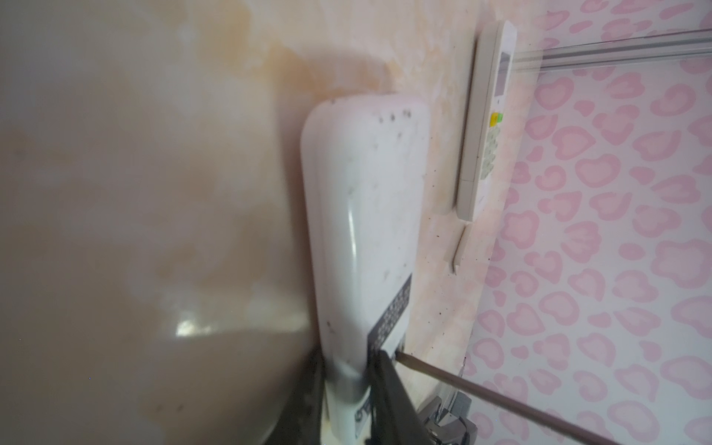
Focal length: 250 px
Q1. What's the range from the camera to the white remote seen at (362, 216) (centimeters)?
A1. 6.3 centimetres.

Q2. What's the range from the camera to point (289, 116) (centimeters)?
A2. 6.3 centimetres.

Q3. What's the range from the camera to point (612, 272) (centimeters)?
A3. 53.6 centimetres.

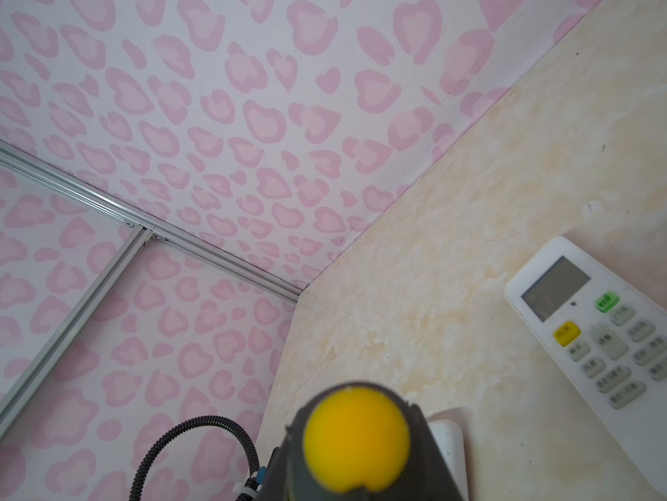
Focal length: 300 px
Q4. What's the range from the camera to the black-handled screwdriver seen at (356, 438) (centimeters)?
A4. 6.2 centimetres.

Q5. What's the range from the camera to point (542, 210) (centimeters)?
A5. 23.6 centimetres.

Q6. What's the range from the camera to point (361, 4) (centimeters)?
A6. 36.4 centimetres.

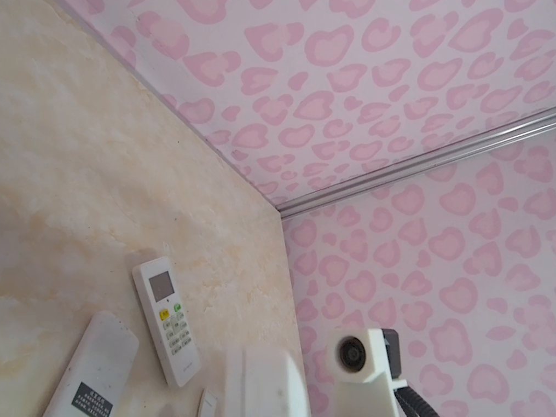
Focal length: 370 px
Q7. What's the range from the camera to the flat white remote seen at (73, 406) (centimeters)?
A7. 25.6 centimetres.

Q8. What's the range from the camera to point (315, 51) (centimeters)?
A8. 57.8 centimetres.

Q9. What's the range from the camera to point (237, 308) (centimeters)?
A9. 58.1 centimetres.

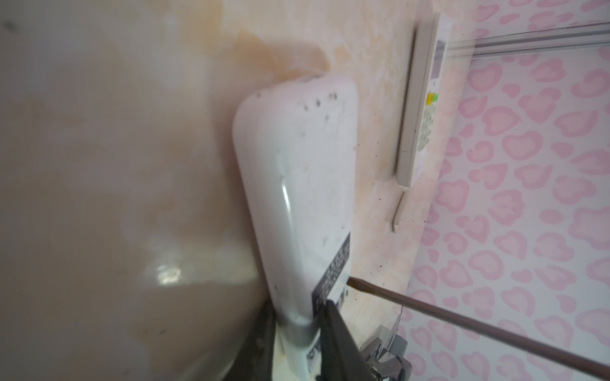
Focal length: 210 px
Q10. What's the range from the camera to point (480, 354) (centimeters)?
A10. 57.1 centimetres.

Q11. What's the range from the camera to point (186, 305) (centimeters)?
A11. 6.3 centimetres.

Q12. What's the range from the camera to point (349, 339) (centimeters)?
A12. 6.9 centimetres.

